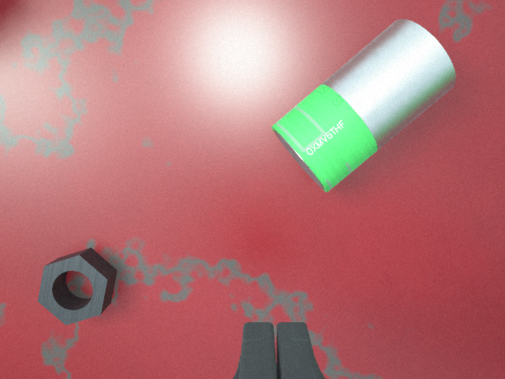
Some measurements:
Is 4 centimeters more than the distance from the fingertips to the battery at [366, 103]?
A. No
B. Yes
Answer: A
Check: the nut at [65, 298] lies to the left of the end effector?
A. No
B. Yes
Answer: B
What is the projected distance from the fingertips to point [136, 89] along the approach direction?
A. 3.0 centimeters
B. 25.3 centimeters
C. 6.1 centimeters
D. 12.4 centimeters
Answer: C
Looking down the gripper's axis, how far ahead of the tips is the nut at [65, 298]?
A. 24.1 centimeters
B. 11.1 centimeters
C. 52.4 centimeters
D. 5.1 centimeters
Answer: D
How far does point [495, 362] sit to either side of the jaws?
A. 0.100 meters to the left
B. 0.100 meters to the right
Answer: B
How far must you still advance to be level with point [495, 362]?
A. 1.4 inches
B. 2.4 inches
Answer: B
